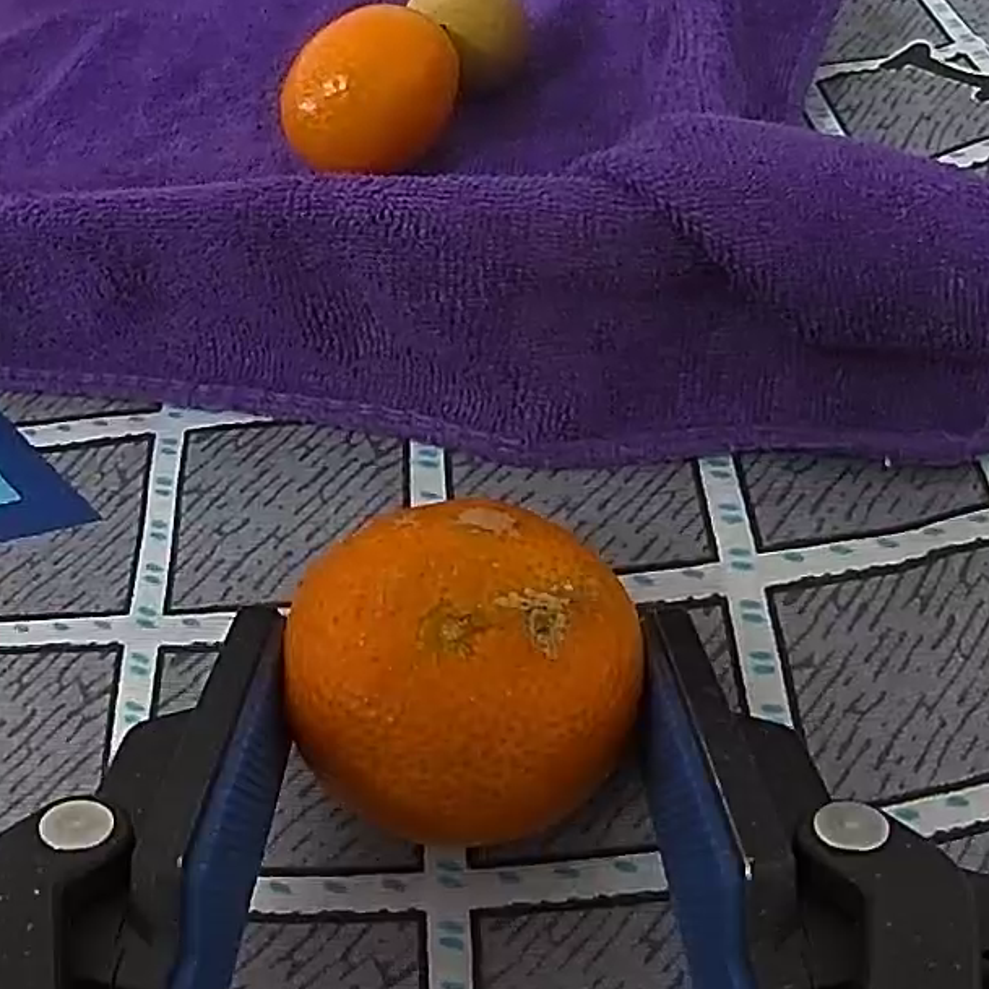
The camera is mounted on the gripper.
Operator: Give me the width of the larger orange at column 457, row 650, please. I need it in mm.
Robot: Around 38 mm, I'd say.
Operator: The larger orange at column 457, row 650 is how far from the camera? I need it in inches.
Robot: Maybe 3.8 in.
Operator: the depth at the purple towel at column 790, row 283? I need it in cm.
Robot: I'd estimate 12.6 cm.
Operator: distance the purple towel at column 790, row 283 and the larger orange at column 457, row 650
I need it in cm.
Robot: It comes to 6.5 cm.
